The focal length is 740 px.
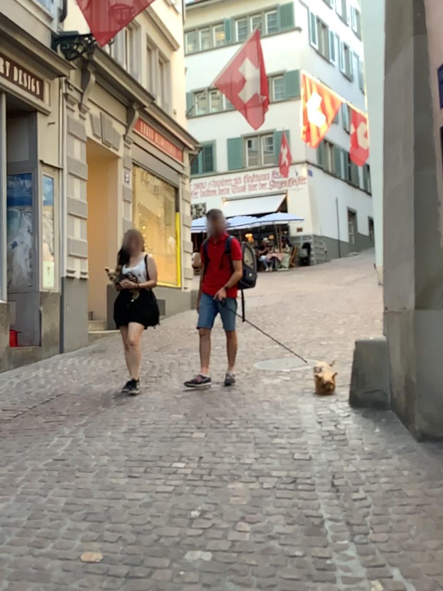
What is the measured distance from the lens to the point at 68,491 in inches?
153

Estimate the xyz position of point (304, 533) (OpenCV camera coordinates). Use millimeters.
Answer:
(365, 1036, 3332)

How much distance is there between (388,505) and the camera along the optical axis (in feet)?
11.9

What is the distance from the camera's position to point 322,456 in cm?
441

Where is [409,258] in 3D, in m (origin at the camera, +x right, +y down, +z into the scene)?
(1.23, -0.24, 4.84)

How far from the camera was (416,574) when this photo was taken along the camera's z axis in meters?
2.92

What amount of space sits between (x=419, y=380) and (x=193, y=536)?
217 cm

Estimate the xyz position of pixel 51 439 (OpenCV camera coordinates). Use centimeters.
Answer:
(-111, 93, 487)

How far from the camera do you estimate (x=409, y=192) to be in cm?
489

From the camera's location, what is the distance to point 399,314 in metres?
4.97

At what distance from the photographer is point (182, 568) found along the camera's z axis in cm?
301

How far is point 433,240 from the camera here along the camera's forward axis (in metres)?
4.80

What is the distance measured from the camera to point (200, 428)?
5.09 meters
